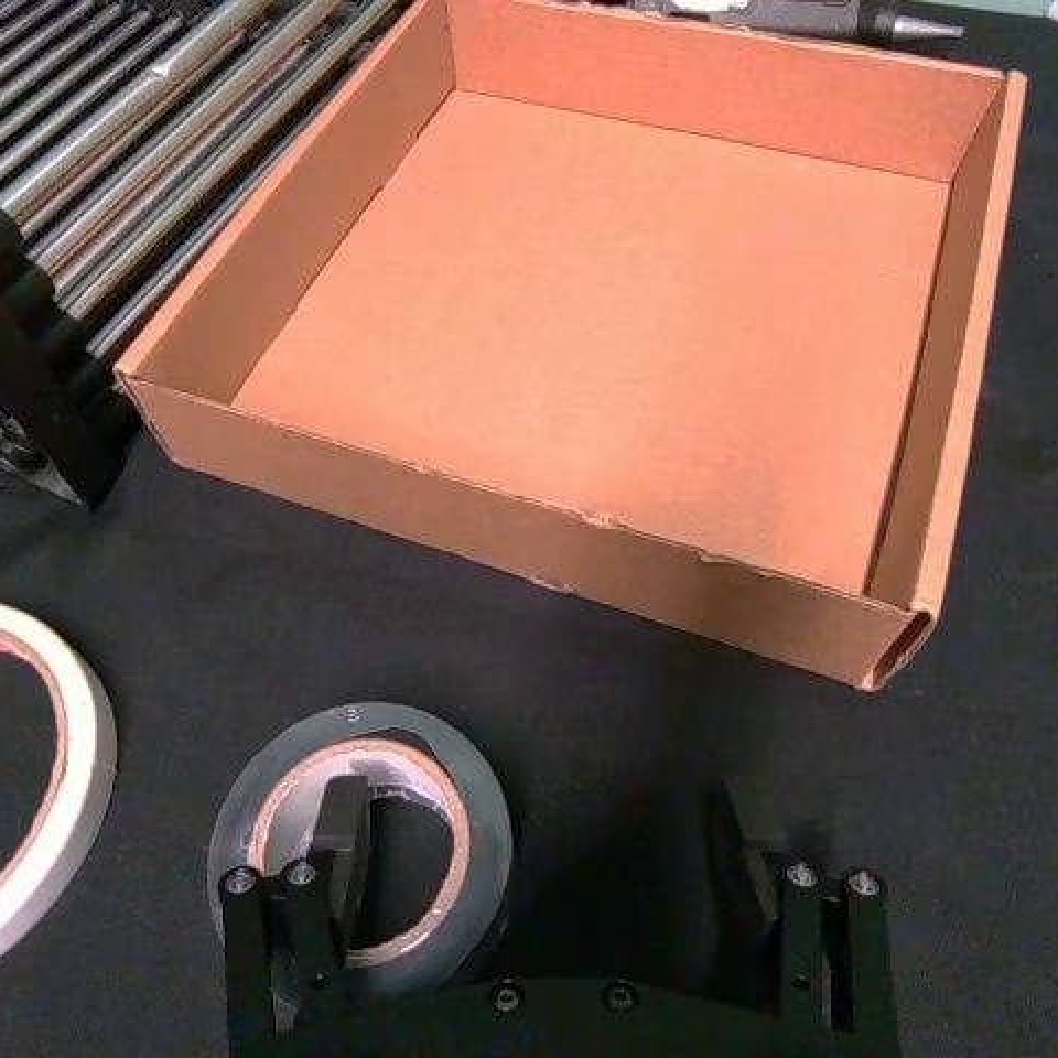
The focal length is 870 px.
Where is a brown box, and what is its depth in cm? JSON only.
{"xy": [605, 303], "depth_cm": 27.4}
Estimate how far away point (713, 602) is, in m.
0.197
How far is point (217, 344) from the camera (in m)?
0.248
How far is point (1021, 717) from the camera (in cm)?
19.8
